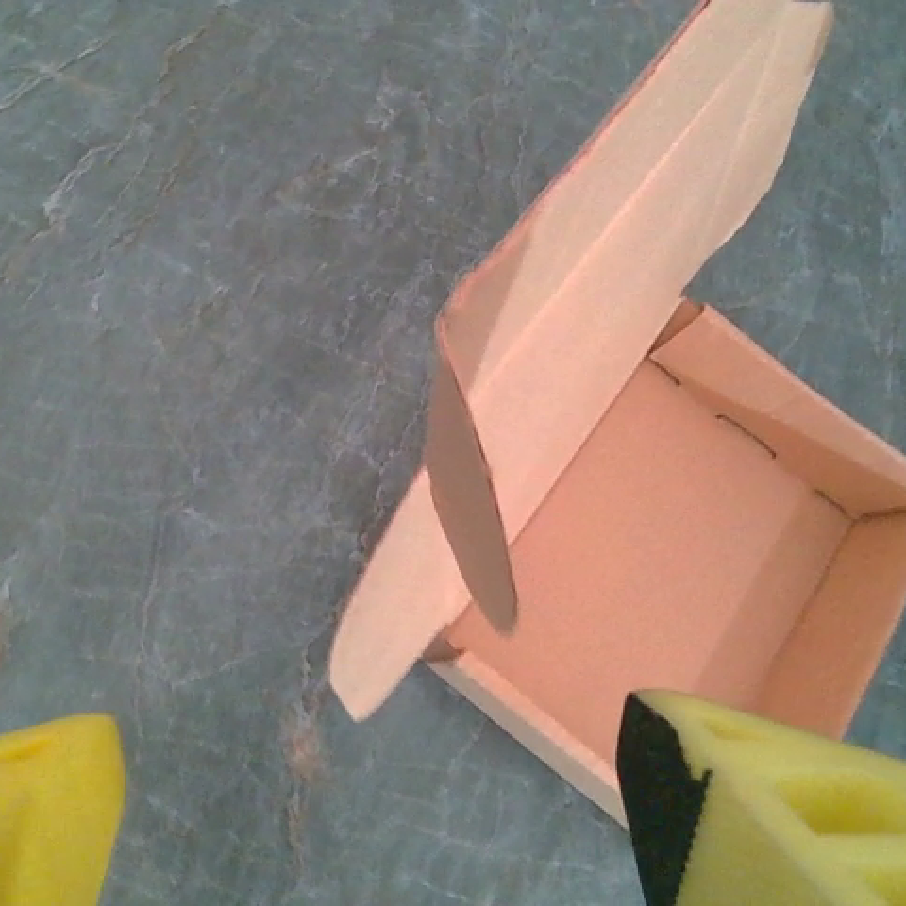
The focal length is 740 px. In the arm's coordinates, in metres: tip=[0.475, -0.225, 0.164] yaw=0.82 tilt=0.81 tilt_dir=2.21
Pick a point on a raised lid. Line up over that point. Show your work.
Raised lid: pixel (614, 265)
Going straight down, the gripper lands at: (289, 722)
Error right in the picture ≈ 0.054 m
Error up in the picture ≈ 0.084 m
Picture right, in the arm's axes = (cos(yaw), sin(yaw)) = (cos(0.82), sin(0.82)) = (0.682, 0.731)
Picture up, in the arm's axes = (-sin(yaw), cos(yaw)) = (-0.731, 0.682)
Move = error right × picture right + error up × picture up = 0.054 × (0.682, 0.731) + 0.084 × (-0.731, 0.682) = (-0.025, 0.097) m
New position = tip + move = (0.475, -0.225) + (-0.025, 0.097) = (0.450, -0.128) m
Distance to move = √((-0.025)² + 0.097²) = 0.100 m
Lined up before the move (within 0.02 m)? 0.100 ≥ 0.02, so no
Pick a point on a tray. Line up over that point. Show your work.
Tray: pixel (689, 567)
Going straight down, the gripper lands at: (289, 722)
Error right in the picture ≈ 0.142 m
Error up in the picture ≈ 0.050 m
Picture right, in the arm's axes = (cos(yaw), sin(yaw)) = (cos(0.82), sin(0.82)) = (0.682, 0.731)
Picture up, in the arm's axes = (-sin(yaw), cos(yaw)) = (-0.731, 0.682)
Move = error right × picture right + error up × picture up = 0.142 × (0.682, 0.731) + 0.050 × (-0.731, 0.682) = (0.060, 0.138) m
New position = tip + move = (0.475, -0.225) + (0.060, 0.138) = (0.535, -0.087) m
Distance to move = √(0.060² + 0.138²) = 0.150 m
Lined up before the move (within 0.02 m)? 0.150 ≥ 0.02, so no
